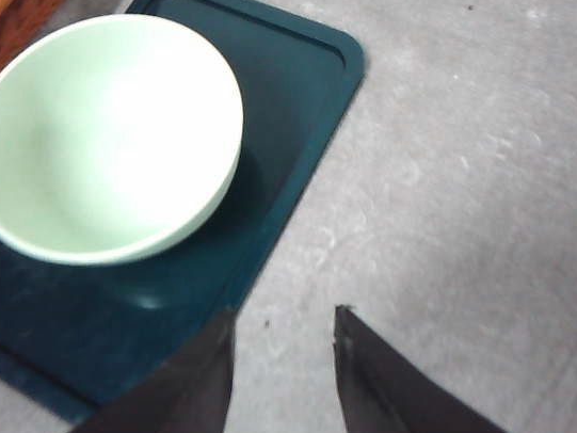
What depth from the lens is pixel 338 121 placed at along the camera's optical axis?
0.946ft

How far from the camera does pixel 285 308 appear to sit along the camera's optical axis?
10.14 inches

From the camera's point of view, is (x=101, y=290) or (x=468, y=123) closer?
(x=101, y=290)

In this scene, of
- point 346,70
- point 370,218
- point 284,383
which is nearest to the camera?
point 284,383

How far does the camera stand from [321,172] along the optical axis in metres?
0.283

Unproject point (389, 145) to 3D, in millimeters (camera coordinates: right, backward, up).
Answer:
(60, -285, 42)

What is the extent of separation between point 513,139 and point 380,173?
8.0 centimetres

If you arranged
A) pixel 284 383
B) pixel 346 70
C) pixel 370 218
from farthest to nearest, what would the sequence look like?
pixel 346 70 > pixel 370 218 > pixel 284 383

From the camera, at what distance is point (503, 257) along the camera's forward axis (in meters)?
0.260

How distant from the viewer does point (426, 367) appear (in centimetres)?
24.4

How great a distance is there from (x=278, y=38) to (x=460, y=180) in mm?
145

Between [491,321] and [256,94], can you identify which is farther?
[256,94]

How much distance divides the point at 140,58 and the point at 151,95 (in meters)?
0.023

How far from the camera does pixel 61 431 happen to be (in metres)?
0.244

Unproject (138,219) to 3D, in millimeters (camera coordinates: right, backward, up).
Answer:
(-84, -270, -1)

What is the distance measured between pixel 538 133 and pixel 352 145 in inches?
4.20

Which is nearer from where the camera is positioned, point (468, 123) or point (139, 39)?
point (139, 39)

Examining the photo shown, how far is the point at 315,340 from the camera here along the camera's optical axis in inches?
9.90

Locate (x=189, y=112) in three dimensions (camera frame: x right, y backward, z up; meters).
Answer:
(-0.058, -0.278, 0.060)

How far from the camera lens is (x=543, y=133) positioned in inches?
11.10

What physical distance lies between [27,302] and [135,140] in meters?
0.108

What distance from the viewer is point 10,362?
0.816 ft

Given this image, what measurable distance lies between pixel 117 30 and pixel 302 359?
0.198m
